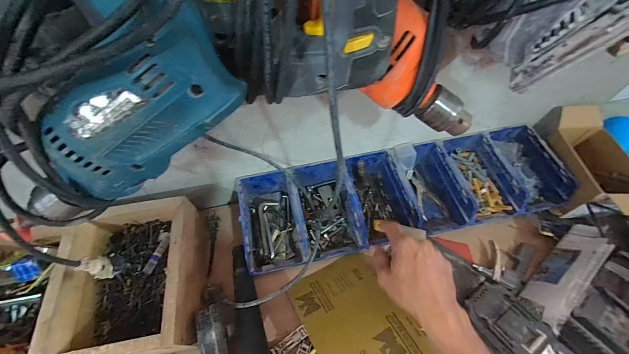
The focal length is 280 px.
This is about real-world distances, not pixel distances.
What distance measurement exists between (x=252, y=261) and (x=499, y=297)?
15.32 inches

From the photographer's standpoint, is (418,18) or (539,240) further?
(539,240)

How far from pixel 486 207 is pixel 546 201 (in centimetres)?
12.2

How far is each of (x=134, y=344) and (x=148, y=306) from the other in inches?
3.51

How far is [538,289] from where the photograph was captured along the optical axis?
44.9cm

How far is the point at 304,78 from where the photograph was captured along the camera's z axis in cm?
22.5

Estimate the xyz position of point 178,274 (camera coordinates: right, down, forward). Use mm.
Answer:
(-192, 137, 394)

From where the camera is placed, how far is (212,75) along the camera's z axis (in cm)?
18.6

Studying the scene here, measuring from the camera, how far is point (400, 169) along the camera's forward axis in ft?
1.703

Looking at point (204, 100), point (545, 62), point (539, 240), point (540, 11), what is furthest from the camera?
point (539, 240)

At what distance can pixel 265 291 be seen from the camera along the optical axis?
1.509ft

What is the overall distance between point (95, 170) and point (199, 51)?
0.405 ft

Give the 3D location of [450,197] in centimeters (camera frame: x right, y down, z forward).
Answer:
(26.0, 4.0, 53.6)

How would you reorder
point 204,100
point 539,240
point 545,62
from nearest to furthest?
point 204,100 < point 545,62 < point 539,240

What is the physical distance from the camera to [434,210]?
0.557 meters

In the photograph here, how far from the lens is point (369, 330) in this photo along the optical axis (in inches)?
15.87

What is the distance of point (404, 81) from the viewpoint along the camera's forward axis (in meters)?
0.260

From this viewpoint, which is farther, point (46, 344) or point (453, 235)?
point (453, 235)

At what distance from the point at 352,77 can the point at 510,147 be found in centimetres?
50.7

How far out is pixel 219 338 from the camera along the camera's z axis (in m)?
0.384

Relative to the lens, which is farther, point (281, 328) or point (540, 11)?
point (281, 328)

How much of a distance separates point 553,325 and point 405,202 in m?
0.274

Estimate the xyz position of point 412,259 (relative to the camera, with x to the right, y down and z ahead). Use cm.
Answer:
(12.6, 10.5, 35.7)
